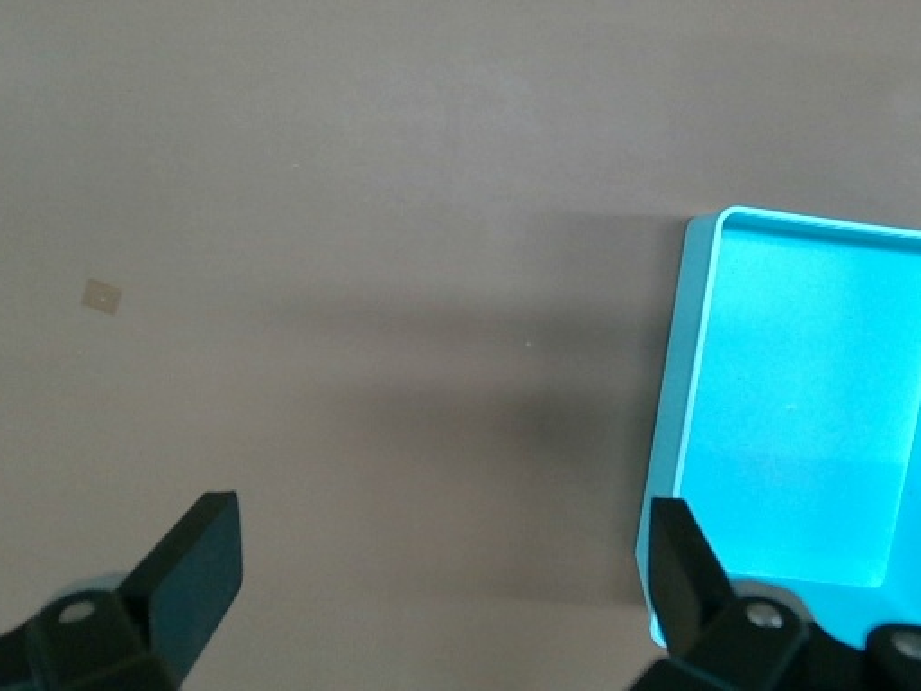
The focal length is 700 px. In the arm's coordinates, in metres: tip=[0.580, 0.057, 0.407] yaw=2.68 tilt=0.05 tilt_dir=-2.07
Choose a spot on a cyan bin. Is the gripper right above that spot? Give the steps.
Cyan bin: pixel (691, 369)
Spot straight below the gripper: (478, 303)
Gap right in the image ≈ 0.149 m
Gap up in the image ≈ -0.037 m
Image right, in the arm's axes = (cos(yaw), sin(yaw)) = (cos(2.68), sin(2.68)) = (-0.895, 0.445)
Image up, in the arm's axes = (-sin(yaw), cos(yaw)) = (-0.445, -0.895)
Move = gap right × image right + gap up × image up = 0.149 × (-0.895, 0.445) + (-0.037) × (-0.445, -0.895) = (-0.117, 0.099) m
Target = tip + move = (0.580, 0.057) + (-0.117, 0.099) = (0.463, 0.156) m
Distance to move = √((-0.117)² + 0.099²) = 0.153 m
Lined up (within 0.02 m)? 0.153 ≥ 0.02, so no
